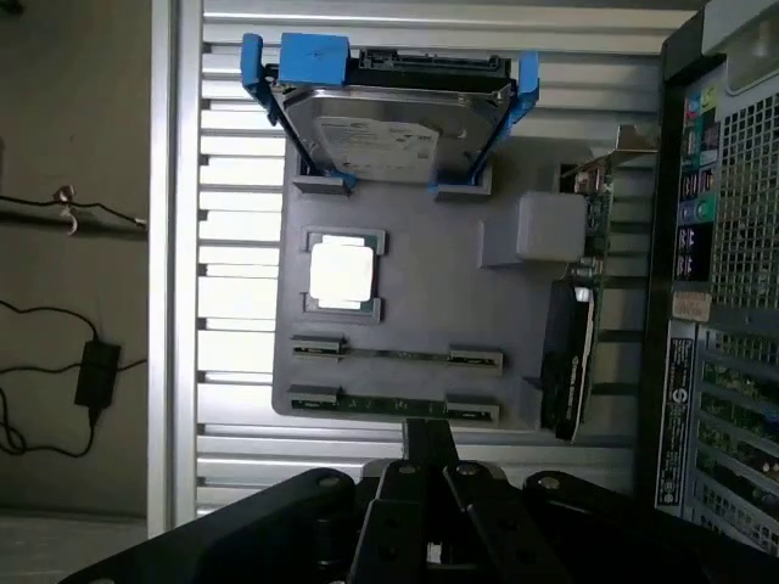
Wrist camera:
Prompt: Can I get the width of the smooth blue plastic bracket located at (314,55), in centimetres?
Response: 2.7 cm.

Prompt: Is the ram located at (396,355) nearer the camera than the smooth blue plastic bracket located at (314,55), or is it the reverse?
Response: The smooth blue plastic bracket.

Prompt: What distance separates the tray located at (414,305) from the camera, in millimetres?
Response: 340 mm.

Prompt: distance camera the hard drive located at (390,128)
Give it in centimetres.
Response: 22.4 cm.

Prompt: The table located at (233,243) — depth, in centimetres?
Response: 35.2 cm.

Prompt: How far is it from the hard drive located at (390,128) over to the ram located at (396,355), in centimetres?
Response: 16.8 cm.

